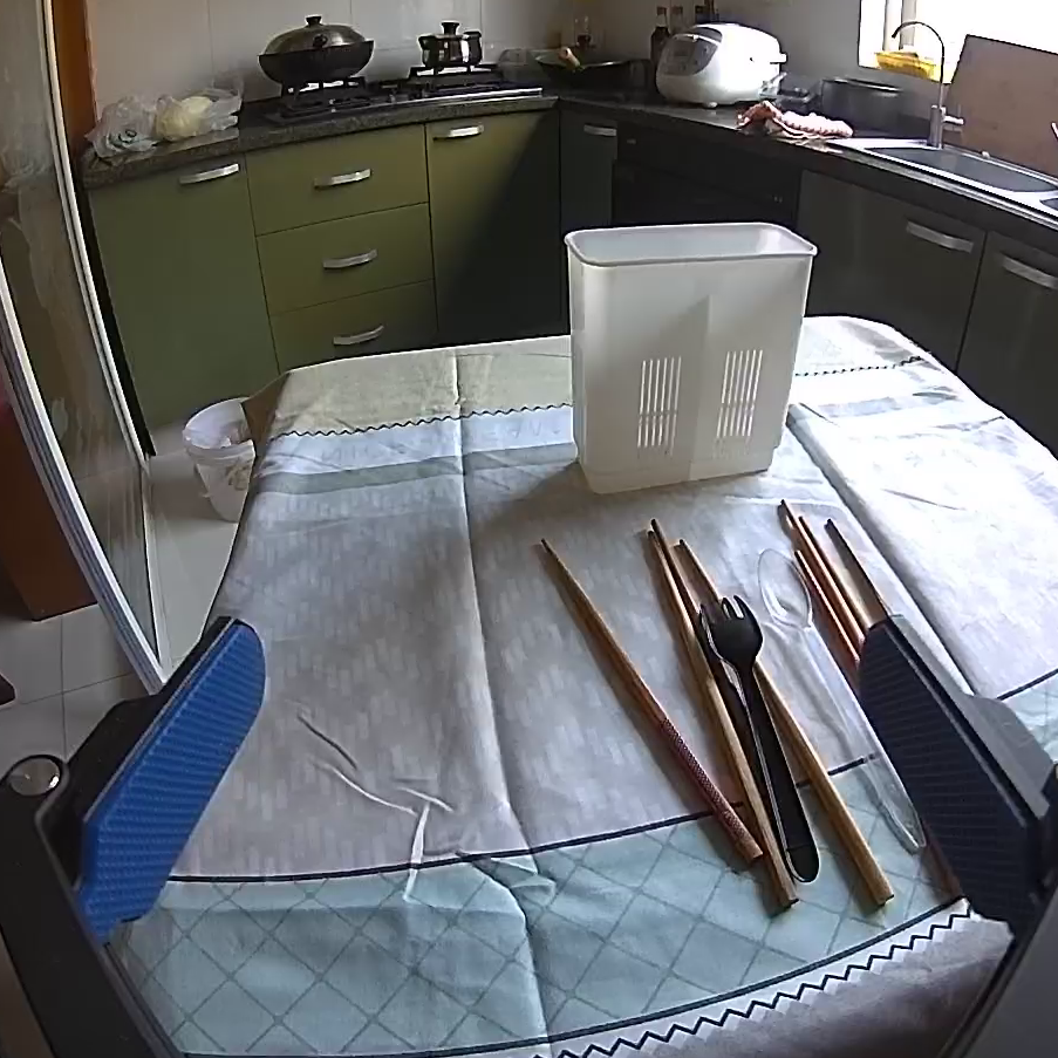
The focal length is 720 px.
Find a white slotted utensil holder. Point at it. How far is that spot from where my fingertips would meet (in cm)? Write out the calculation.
Where the fingertips would meet: pixel (557, 613), depth ≈ 13.1 cm
White slotted utensil holder: pixel (690, 359), depth ≈ 41.7 cm
Ahead = object depth - fingertip depth = 41.7 - 13.1 = 28.6 cm
Right of the fingertips ≈ 7.7 cm
Down from the fingertips ≈ -7.4 cm
Straight-line distance = sqrt(ahead^2 + right^2 + down^2) = sqrt(28.6^2 + 7.7^2 + (-7.4)^2) = 30.5 cm
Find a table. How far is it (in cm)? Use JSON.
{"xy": [380, 632], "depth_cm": 36.1}
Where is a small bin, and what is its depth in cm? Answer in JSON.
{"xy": [222, 449], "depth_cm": 143.7}
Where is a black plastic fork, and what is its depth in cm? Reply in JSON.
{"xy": [751, 714], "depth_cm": 31.2}
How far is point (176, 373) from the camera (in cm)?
166.9
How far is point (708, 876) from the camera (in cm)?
24.4
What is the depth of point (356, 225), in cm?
173.6
